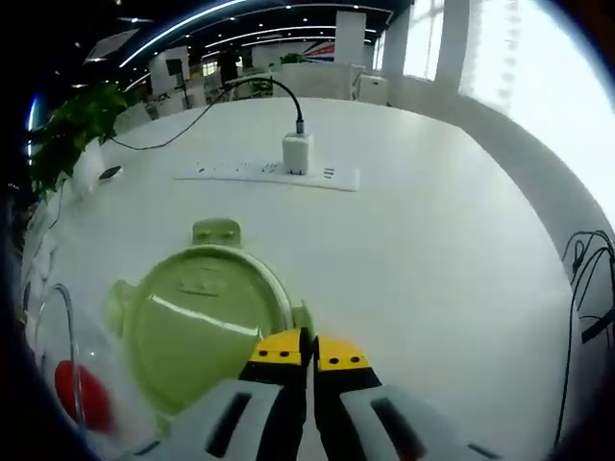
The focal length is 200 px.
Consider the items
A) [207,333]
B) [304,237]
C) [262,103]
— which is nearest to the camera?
[207,333]

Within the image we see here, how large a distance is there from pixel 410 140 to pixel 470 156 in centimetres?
17.9

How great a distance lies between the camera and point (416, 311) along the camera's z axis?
14.2 centimetres

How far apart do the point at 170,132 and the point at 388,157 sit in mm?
658

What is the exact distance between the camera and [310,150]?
243 mm

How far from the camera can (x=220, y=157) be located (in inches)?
11.97

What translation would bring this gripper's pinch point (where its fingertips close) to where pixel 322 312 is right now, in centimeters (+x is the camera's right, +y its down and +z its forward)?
(-0.8, 0.1, 1.5)

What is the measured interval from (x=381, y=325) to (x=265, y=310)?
0.278 ft

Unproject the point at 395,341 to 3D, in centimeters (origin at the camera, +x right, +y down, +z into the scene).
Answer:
(5.6, 7.7, 12.7)

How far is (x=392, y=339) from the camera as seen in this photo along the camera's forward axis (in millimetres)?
128

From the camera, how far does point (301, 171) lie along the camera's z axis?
0.256 m

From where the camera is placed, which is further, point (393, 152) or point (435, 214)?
point (393, 152)

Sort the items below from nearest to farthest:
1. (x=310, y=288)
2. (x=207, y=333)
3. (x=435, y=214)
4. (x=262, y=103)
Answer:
1. (x=207, y=333)
2. (x=310, y=288)
3. (x=435, y=214)
4. (x=262, y=103)

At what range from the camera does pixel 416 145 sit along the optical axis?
14.38 inches

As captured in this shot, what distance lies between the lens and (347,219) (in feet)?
0.683

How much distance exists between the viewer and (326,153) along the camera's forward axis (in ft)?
1.008

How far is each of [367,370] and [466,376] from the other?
0.115 metres

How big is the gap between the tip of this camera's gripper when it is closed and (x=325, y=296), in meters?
0.027

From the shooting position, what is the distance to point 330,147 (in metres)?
0.323

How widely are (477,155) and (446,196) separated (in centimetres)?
33.4

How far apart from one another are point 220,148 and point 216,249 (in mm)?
270

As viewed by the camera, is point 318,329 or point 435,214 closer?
point 318,329

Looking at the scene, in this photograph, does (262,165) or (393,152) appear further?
(393,152)

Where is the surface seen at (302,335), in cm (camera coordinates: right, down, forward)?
(-0.9, 5.2, 9.8)

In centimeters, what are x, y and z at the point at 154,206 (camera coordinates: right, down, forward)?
(-23.9, -4.5, 22.2)

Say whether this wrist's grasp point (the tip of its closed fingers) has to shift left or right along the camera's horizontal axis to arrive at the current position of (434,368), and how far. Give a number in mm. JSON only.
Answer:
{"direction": "right", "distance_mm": 75}

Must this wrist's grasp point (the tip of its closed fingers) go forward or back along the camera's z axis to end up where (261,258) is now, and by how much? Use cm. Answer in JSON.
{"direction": "forward", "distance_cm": 4.5}
